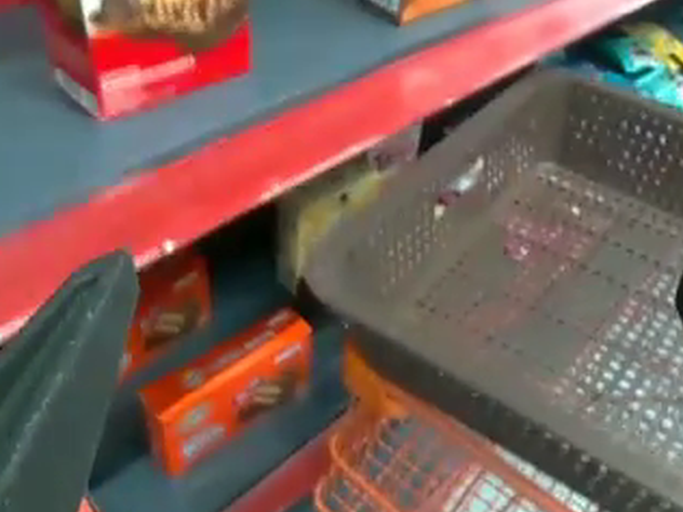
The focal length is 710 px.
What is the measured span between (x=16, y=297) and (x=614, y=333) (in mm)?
382

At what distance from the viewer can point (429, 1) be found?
0.50 m

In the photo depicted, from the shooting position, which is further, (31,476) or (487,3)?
(487,3)

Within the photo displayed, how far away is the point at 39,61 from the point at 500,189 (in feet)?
1.14

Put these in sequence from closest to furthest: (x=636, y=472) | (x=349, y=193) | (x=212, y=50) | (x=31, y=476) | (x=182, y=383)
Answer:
(x=31, y=476)
(x=636, y=472)
(x=212, y=50)
(x=182, y=383)
(x=349, y=193)

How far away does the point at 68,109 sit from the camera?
38.9cm

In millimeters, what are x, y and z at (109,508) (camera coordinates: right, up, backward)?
(-221, -242, -669)

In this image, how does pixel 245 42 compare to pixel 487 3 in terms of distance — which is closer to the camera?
pixel 245 42

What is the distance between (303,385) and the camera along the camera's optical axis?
778 mm

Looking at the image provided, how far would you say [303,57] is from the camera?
45.4 centimetres

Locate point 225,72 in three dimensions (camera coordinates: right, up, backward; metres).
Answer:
(-0.066, 0.106, -0.417)

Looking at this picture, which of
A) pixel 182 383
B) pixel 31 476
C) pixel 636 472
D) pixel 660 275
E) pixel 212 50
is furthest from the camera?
pixel 182 383

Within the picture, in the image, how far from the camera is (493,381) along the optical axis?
1.158 feet

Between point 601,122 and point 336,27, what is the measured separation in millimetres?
255

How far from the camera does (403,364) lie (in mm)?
411

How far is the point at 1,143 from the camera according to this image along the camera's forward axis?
14.24 inches

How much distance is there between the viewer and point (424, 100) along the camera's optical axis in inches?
18.99

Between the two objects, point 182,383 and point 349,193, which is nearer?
point 182,383

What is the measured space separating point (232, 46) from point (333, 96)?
0.216 feet

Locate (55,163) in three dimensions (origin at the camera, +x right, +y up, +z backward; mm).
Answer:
(-140, 45, -355)

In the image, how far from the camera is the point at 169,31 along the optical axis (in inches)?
14.78

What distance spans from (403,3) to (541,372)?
26.4cm

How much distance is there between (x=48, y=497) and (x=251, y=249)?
830mm
